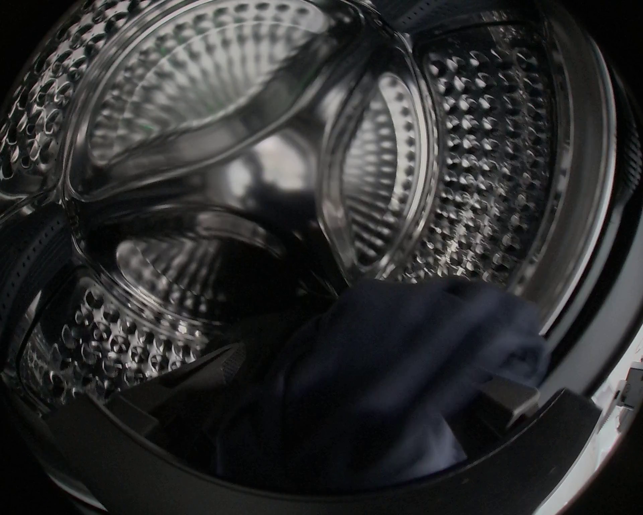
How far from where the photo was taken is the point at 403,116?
8.14 inches

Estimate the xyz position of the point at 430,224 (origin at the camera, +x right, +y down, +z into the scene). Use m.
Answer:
(0.189, -0.056, 0.269)

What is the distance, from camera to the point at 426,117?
0.201 m

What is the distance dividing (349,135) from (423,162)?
0.537 ft

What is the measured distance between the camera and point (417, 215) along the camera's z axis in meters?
0.279

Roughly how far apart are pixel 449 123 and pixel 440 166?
0.231 ft

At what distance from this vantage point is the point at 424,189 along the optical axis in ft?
0.860

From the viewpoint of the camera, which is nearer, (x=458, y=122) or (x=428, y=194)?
(x=458, y=122)

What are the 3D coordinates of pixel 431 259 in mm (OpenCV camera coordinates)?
(188, 4, 267)

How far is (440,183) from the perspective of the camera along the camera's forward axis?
23.9cm

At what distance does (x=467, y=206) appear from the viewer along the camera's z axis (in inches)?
8.08

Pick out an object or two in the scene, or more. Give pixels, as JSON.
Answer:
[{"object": "garment", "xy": [402, 375]}]

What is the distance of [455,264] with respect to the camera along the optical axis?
9.03 inches

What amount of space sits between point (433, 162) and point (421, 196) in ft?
0.207

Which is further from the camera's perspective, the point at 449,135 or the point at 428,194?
the point at 428,194

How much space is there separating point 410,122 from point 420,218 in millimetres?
162

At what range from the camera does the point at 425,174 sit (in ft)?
0.829
